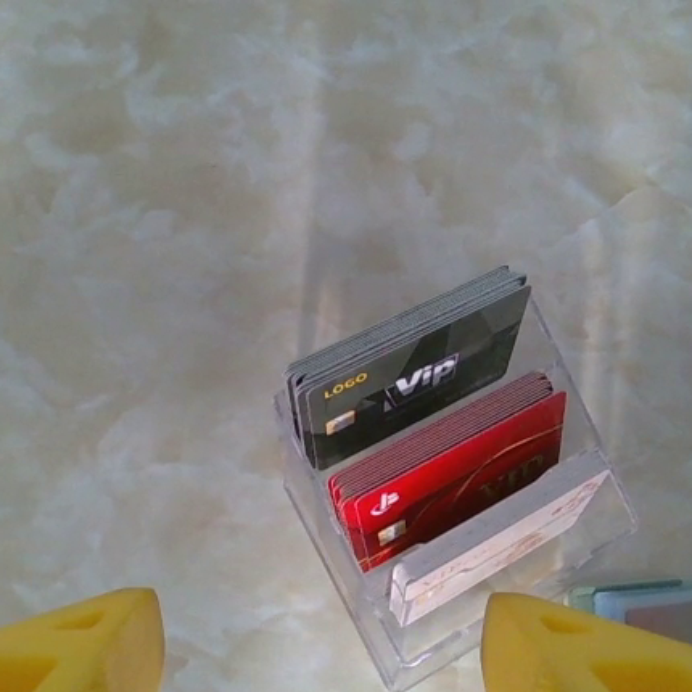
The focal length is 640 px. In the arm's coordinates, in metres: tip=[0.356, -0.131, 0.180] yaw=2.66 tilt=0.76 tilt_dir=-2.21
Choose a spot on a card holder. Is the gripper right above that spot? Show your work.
Card holder: pixel (416, 607)
Where the gripper would land: (255, 598)
Gap right in the image: about 0.058 m
Gap up in the image: about -0.003 m
Image right, in the arm's axes = (cos(yaw), sin(yaw)) = (cos(2.66), sin(2.66)) = (-0.886, 0.463)
Image up, in the arm's axes = (-sin(yaw), cos(yaw)) = (-0.463, -0.886)
Move = gap right * image right + gap up * image up = 0.058 * (-0.886, 0.463) + (-0.003) * (-0.463, -0.886) = (-0.050, 0.030) m
Target = tip + move = (0.356, -0.131) + (-0.050, 0.030) = (0.306, -0.101) m
Distance to move = sqrt((-0.050)^2 + 0.030^2) = 0.058 m
Lined up (within 0.02 m)? 0.058 >= 0.02, so no
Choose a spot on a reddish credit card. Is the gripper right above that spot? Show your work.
Reddish credit card: pixel (451, 486)
Where the gripper would land: (255, 598)
Gap right in the image: about 0.064 m
Gap up in the image: about 0.039 m
Image right, in the arm's axes = (cos(yaw), sin(yaw)) = (cos(2.66), sin(2.66)) = (-0.886, 0.463)
Image up, in the arm's axes = (-sin(yaw), cos(yaw)) = (-0.463, -0.886)
Move = gap right * image right + gap up * image up = 0.064 * (-0.886, 0.463) + 0.039 * (-0.463, -0.886) = (-0.075, -0.005) m
Target = tip + move = (0.356, -0.131) + (-0.075, -0.005) = (0.281, -0.136) m
Distance to move = sqrt((-0.075)^2 + (-0.005)^2) = 0.075 m
Lined up (within 0.02 m)? 0.075 >= 0.02, so no
